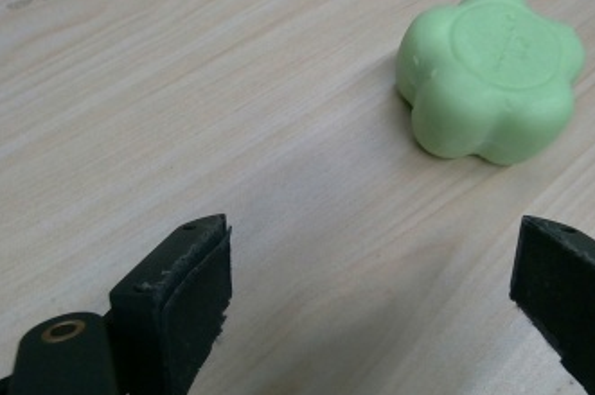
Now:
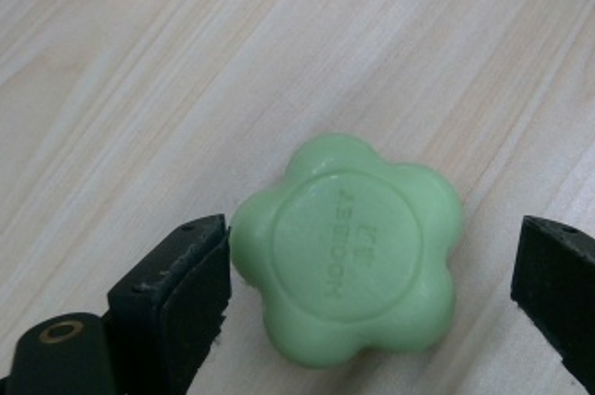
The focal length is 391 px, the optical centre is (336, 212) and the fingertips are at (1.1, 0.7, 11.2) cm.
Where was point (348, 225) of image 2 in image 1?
[510, 34]
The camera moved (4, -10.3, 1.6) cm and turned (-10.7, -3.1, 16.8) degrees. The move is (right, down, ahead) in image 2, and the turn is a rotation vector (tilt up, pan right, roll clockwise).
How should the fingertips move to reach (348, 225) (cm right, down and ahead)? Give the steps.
Same point in image 1: (510, 34)
Lens distortion: small
Corrected for the turn = (510, 34) rotated by (10.7, 3.1, -16.8) degrees = (480, -124)
Shift in y = -124 - 225 = -349 px
Pixels from centre = -124 - 212 = -336 px
Depth = (focal length * move down - pixels from centre * move ahead) / shift = (391 * (-10.3) - (-336) * 1.6) / (-349) = (-4027.3 - (-537.6)) / (-349) = -3489.7 / (-349) = 10.0 cm
Right of the camera = (x - centre x) * depth / focal length = (348 - 336) * 10.0 / 391 = 0.3 cm
Down from the camera = (y - centre y) * depth / focal length = (225 - 212) * 10.0 / 391 = 0.3 cm
From the fingertips = (right, down, depth) - fingertips = (0.3, 0.3, 10.0) - (1.1, 0.7, 11.2) = (-0.8, -0.4, -1.2) cm
Would the fingertips close on that exact spot? yes
